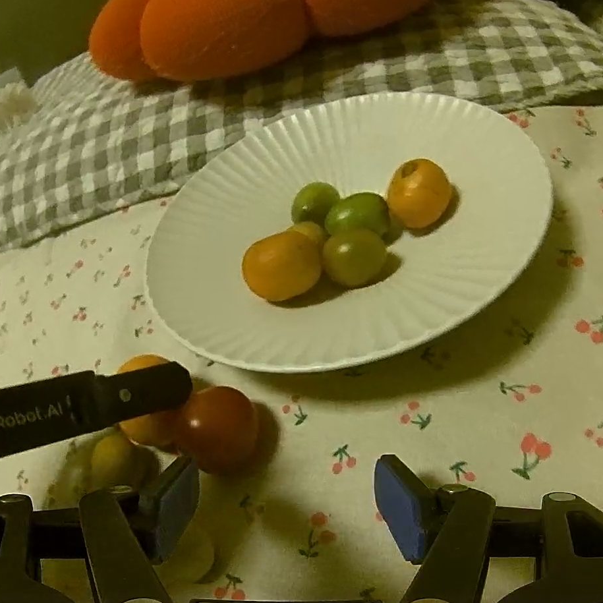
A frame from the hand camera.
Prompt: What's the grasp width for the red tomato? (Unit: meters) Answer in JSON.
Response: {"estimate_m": 0.033}

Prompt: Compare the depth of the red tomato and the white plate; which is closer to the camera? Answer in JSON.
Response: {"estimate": "red tomato"}

